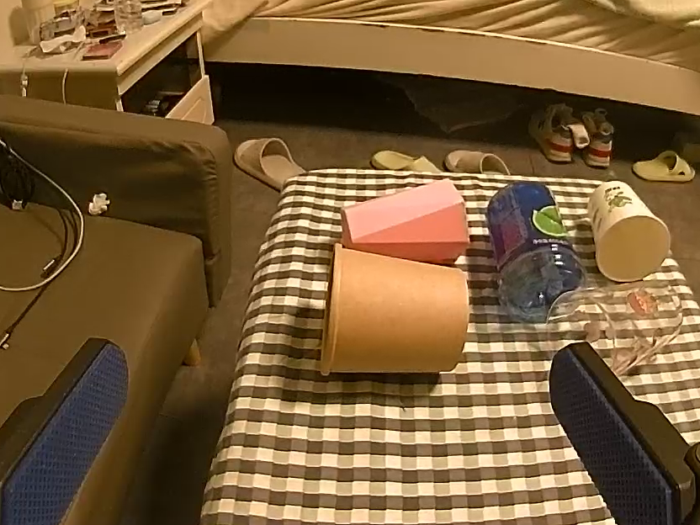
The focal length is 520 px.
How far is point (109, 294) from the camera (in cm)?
66.8
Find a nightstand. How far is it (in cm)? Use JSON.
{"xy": [21, 71], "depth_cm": 93.9}
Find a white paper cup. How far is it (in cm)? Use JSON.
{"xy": [629, 231], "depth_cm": 39.2}
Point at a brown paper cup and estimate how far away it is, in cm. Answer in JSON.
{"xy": [395, 315], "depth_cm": 30.8}
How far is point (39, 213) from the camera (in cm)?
79.7
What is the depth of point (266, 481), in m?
0.283
